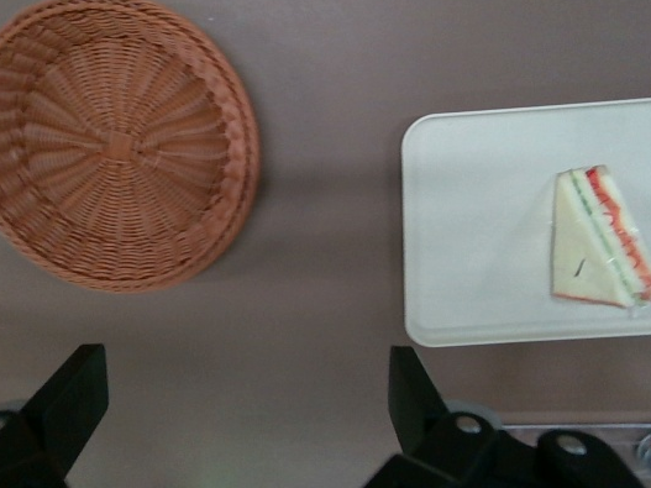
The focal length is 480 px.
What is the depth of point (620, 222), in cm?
46.8
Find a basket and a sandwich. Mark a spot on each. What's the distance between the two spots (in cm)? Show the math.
Basket: at (109, 140), depth ≈ 50.1 cm
Sandwich: at (603, 236), depth ≈ 46.5 cm
Gap in the image plane ≈ 50.5 cm
Depth gap = 50.1 - 46.5 = 3.6 cm
Distance = sqrt(gap in the image plane^2 + depth gap^2) = sqrt(50.5^2 + 3.6^2) = 50.6 cm
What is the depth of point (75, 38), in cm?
47.0
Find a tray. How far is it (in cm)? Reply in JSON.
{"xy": [482, 241], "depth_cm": 52.7}
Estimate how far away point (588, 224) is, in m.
0.475
